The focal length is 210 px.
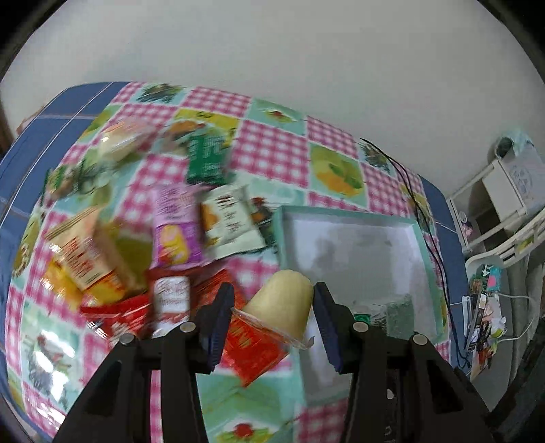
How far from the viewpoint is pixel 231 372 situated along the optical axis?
17.5cm

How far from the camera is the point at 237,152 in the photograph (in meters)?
0.294

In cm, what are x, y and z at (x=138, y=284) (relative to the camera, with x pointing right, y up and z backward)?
(-13.0, -4.9, -17.1)

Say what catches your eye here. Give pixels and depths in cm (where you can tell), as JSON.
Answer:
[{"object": "pale yellow jelly cup", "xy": [284, 301], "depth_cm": 10.3}, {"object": "red patterned packet", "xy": [251, 348], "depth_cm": 18.2}, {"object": "purple packet", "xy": [173, 231], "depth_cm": 18.6}, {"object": "teal box", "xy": [422, 245], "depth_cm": 32.1}, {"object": "beige chip bag", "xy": [83, 259]}, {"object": "dark green packet", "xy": [206, 156], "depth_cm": 24.5}]

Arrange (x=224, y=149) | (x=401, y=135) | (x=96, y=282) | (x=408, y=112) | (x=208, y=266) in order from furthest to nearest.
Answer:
(x=401, y=135)
(x=408, y=112)
(x=224, y=149)
(x=208, y=266)
(x=96, y=282)

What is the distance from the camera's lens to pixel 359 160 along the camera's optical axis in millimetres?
390

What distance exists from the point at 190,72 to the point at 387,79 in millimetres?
422

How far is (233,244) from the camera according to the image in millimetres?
225

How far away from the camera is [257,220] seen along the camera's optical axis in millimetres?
261

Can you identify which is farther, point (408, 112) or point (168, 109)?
point (408, 112)

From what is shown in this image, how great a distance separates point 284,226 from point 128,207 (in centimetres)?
19.9

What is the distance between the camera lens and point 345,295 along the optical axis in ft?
0.823

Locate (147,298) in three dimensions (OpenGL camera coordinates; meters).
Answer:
(-0.105, -0.054, -0.149)

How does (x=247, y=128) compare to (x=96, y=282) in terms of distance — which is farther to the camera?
(x=247, y=128)

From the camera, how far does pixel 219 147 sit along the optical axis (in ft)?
0.839

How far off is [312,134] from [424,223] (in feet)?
1.062

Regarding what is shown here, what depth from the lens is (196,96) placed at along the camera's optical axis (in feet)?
1.055

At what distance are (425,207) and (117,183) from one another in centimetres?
63.4
